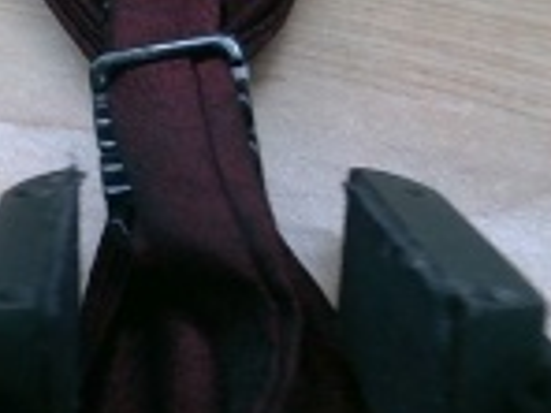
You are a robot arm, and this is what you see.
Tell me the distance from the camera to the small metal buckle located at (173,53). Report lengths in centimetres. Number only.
8.8
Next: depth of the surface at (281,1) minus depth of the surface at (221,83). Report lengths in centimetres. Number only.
2.9
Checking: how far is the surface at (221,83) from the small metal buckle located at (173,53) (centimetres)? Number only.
0.7
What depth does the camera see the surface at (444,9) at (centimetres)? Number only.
13.2
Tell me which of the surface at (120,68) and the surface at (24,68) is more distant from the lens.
surface at (24,68)
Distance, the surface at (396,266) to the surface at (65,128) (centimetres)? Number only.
6.5
